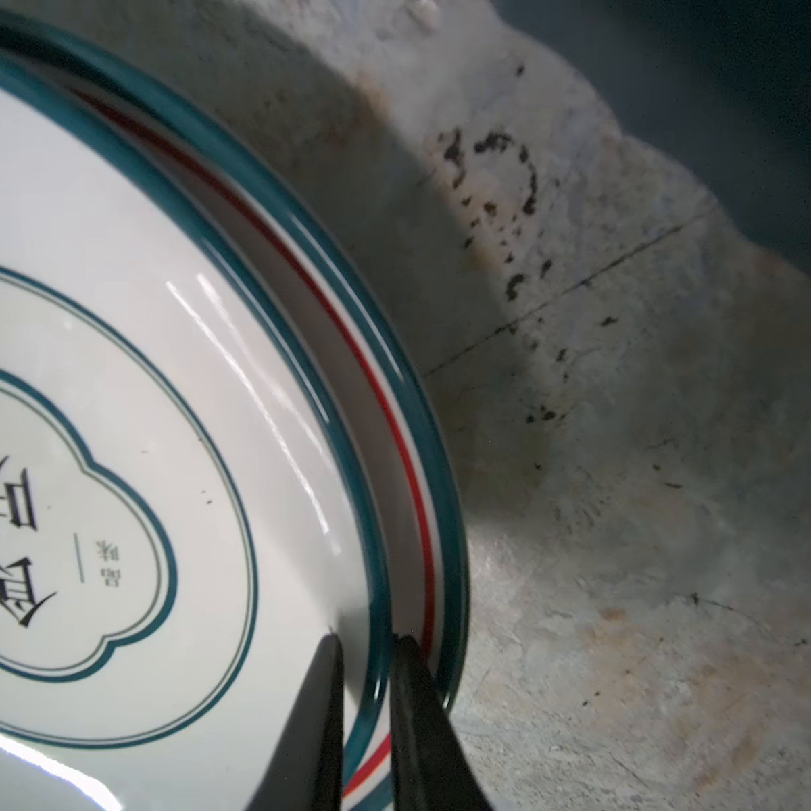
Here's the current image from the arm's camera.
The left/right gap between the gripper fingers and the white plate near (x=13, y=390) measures 7.5 centimeters left.
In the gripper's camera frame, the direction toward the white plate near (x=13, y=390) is up.
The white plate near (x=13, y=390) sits 10.0 centimeters from the camera.
